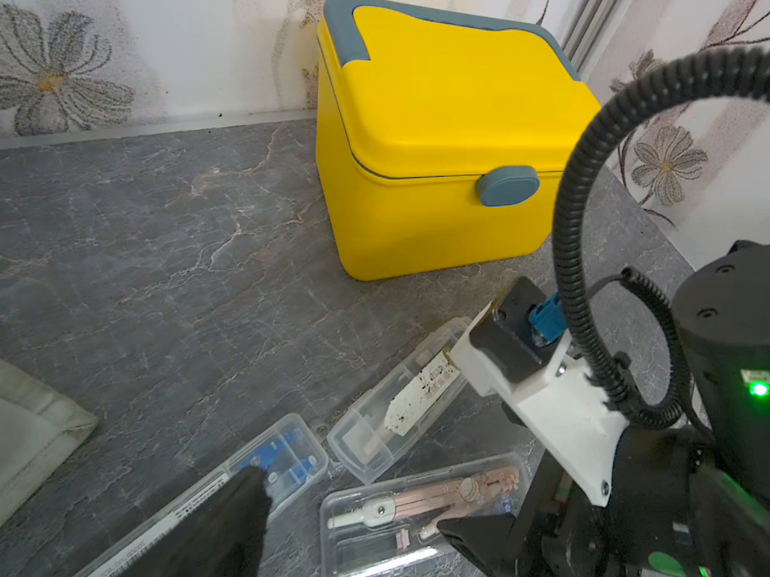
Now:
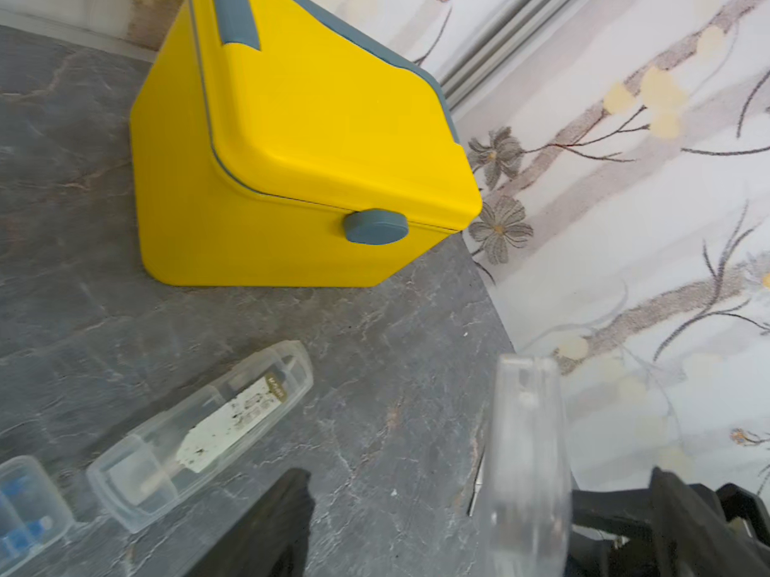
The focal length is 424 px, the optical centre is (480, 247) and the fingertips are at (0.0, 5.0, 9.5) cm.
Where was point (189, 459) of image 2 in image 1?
[394, 425]
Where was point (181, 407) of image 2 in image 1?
[384, 383]
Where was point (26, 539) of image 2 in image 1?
[303, 471]
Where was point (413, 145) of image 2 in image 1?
[528, 97]
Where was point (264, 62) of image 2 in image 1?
[376, 68]
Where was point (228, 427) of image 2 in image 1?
[420, 396]
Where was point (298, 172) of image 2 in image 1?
[421, 150]
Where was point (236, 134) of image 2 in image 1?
[363, 133]
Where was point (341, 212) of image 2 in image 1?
[471, 179]
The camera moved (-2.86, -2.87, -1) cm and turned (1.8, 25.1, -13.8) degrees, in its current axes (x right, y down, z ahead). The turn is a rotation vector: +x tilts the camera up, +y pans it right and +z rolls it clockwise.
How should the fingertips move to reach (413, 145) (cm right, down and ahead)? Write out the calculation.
Same point in image 1: (528, 97)
Lens distortion: small
With the camera's turn undone = (528, 97) rotated by (-1.8, -25.1, 13.8) degrees = (374, 101)
Parallax in y = 101 - 145 = -44 px
Pixels from centre = 101 - 247 = -146 px
Depth = (focal length * move down - pixels from centre * move ahead) / parallax = (424 * (-2.87) - (-146) * (-1)) / (-44) = (-1216.88 - 146) / (-44) = -1362.88 / (-44) = 31.0 cm
Right of the camera: about -4.9 cm
Down from the camera: about -7.0 cm
Offset = (right, down, depth) - fingertips = (-4.9, -7.0, 31.0) - (0.0, 5.0, 9.5) = (-4.9, -12.0, 21.5) cm
Would the fingertips close on that exact spot? no
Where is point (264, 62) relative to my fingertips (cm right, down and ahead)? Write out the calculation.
Same point in image 1: (376, 68)
Lens distortion: small
With the camera's turn undone = (376, 68) rotated by (-1.8, -25.1, 13.8) degrees = (205, -1)
Parallax in y = -1 - 62 = -63 px
Pixels from centre = -1 - 247 = -248 px
Depth = (focal length * move down - pixels from centre * move ahead) / parallax = (424 * (-2.87) - (-248) * (-1)) / (-63) = (-1216.88 - 248) / (-63) = -1464.88 / (-63) = 23.3 cm
Right of the camera: about -11.9 cm
Down from the camera: about -9.6 cm
Offset = (right, down, depth) - fingertips = (-11.9, -9.6, 23.3) - (0.0, 5.0, 9.5) = (-11.9, -14.6, 13.8) cm
Would the fingertips close on that exact spot? no
